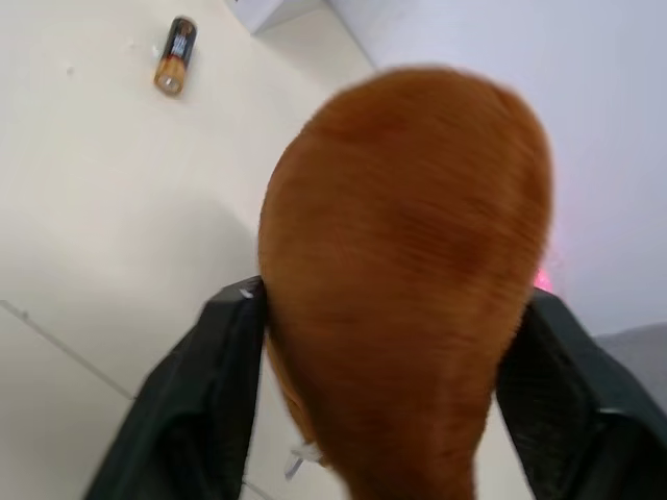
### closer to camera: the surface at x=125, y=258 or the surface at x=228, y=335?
The surface at x=228, y=335 is nearer the lens.

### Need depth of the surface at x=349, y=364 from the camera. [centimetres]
Looks like 7.0 cm.

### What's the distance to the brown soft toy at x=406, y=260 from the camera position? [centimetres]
Looks like 6.7 cm.

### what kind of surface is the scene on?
pale floor with dark seams

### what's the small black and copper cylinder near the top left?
a battery

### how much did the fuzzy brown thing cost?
Can't tell its price from the photo.

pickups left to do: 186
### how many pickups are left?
186 pickups

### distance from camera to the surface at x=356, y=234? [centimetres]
Maybe 7.1 cm.

